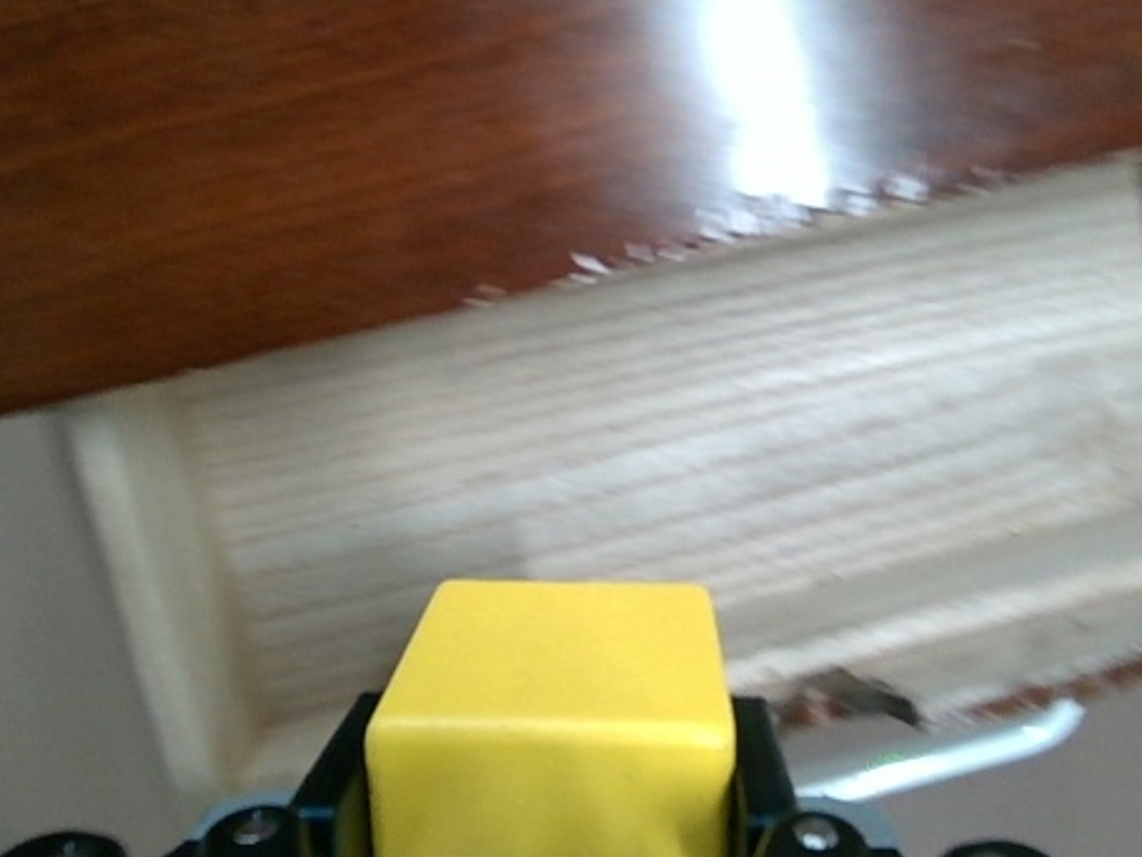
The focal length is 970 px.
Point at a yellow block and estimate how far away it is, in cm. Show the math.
Position in the image: (552, 745)
Edges: (371, 788), (727, 788)
Span in the image = 727 - 371 = 356 px
Actual span ≈ 4.8 cm
Depth = focal length * actual span / span in the image = 970 * 4.8 / 356 = 13.1 cm
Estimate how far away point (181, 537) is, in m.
0.254
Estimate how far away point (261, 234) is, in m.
0.193
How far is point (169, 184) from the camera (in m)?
0.191
